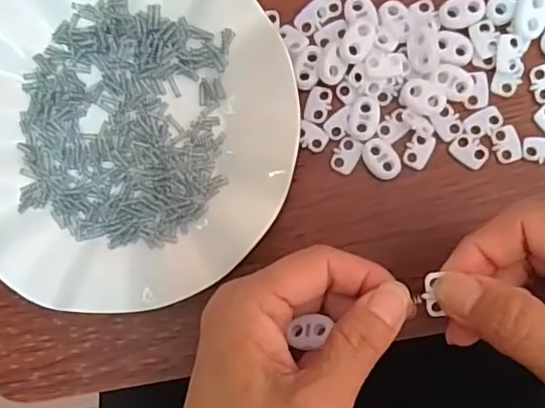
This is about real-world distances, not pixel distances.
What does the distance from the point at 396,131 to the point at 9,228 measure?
0.210m

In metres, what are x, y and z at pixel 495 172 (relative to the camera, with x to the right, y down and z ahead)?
(0.114, -0.015, 0.301)

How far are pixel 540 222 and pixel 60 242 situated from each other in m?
0.230

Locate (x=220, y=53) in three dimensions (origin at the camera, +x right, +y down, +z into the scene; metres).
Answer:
(-0.027, -0.076, 0.305)

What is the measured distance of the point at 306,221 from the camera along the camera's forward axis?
1.012 ft

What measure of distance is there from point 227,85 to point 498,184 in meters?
0.149

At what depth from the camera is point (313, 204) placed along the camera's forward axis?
0.308 meters

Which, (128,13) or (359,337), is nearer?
(359,337)

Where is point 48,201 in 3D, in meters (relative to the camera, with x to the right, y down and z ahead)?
(-0.122, -0.001, 0.310)

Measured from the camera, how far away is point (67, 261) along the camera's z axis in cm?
29.9

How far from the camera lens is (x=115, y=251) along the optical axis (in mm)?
301

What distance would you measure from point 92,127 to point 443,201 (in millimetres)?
191

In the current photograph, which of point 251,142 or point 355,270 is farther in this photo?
point 251,142

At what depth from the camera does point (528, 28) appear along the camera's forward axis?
29.8 centimetres

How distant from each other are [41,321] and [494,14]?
29.0 centimetres

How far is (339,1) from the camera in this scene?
0.315 metres

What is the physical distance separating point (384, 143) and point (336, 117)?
0.029 m

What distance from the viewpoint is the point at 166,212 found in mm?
304

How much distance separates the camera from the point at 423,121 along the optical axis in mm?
302

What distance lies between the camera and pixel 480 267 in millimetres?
219

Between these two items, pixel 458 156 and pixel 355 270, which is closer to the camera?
pixel 355 270
